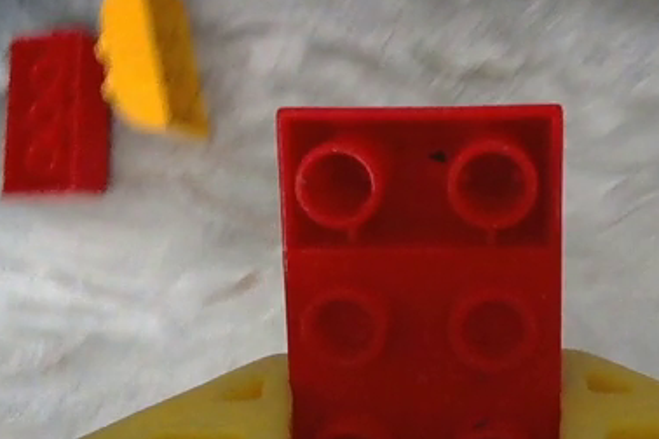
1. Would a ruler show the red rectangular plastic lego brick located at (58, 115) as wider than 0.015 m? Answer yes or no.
Yes.
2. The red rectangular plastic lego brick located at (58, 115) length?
Roughly 0.063 m.
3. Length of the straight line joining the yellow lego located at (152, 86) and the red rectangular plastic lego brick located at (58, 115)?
0.047 m
